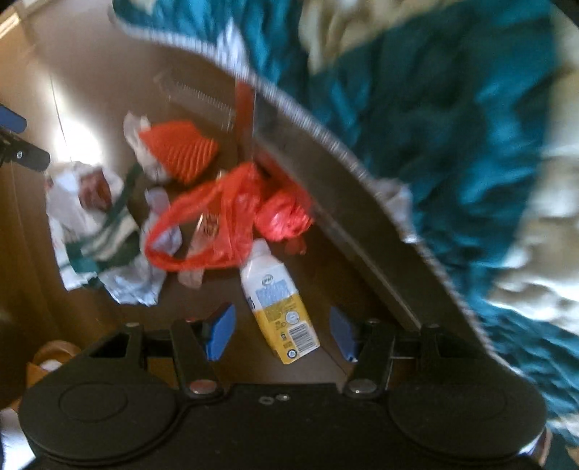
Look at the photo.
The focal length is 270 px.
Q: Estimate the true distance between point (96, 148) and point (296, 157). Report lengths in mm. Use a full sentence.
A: The direct distance between point (96, 148) and point (296, 157) works out to 342 mm.
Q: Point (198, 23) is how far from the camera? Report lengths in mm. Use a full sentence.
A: Point (198, 23) has a depth from the camera of 127 mm.
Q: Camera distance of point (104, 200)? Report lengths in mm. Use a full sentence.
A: The estimated depth of point (104, 200) from the camera is 266 mm.
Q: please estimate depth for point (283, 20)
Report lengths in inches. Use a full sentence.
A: Point (283, 20) lies at roughly 4.0 in from the camera.
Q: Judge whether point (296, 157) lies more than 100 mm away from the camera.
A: Yep.
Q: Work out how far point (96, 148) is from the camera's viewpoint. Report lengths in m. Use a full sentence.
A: The depth of point (96, 148) is 0.338 m.
